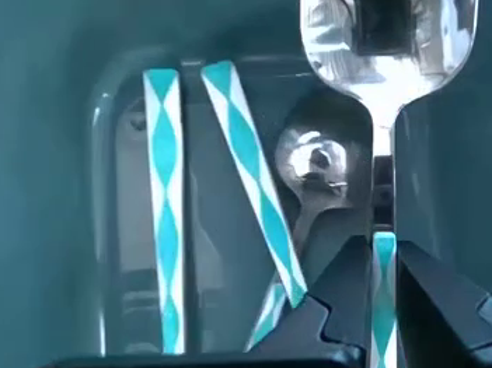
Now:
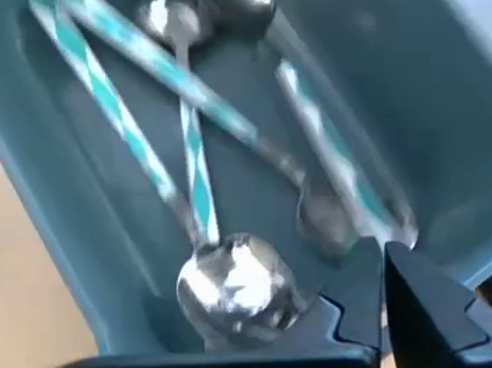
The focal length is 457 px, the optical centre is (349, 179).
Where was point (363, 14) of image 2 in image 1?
out of view
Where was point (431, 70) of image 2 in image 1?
out of view
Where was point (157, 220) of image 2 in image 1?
out of view
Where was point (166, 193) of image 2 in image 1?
out of view
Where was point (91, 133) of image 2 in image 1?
[153, 281]
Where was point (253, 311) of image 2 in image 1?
out of view
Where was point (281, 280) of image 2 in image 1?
out of view
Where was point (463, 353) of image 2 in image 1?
on the gripper
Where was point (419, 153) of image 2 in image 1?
out of view
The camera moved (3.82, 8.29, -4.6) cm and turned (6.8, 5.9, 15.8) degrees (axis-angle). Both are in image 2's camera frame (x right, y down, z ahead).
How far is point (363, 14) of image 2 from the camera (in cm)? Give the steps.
In image 1: out of view, so can't triangulate
Depth ≈ 18.5 cm
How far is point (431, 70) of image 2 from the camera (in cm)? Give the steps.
In image 1: out of view, so can't triangulate
Depth ≈ 17.0 cm
